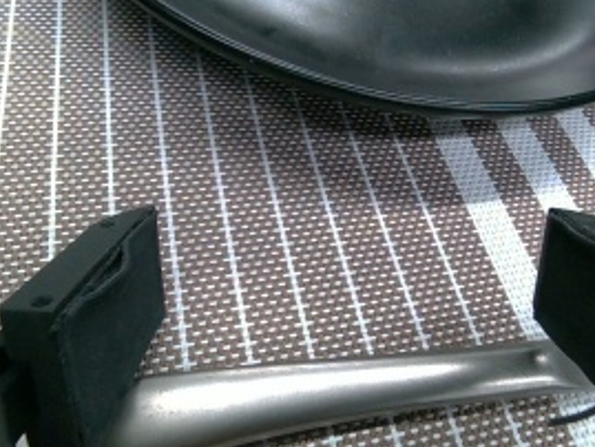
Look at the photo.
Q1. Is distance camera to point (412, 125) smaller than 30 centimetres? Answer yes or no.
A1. Yes

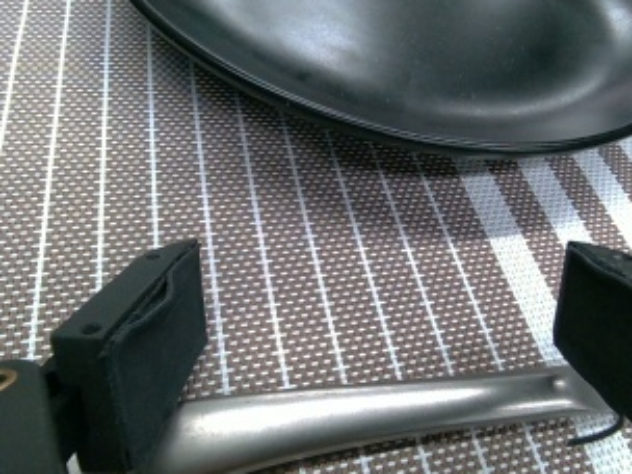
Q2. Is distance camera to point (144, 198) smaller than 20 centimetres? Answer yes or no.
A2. Yes

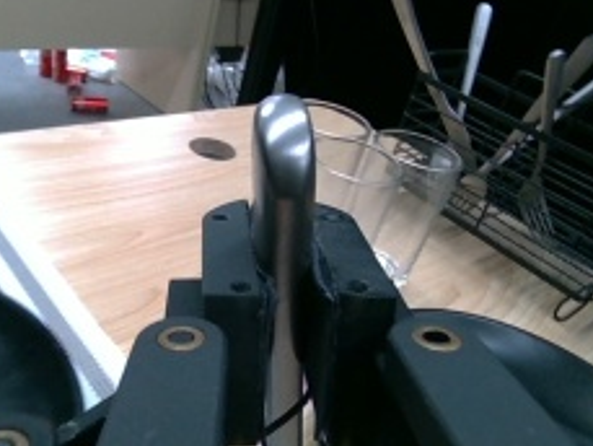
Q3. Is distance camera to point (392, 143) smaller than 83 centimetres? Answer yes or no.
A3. Yes

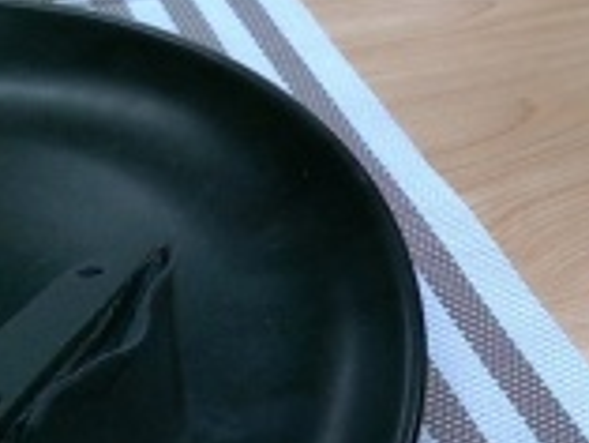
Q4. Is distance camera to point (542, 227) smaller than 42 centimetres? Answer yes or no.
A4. Yes

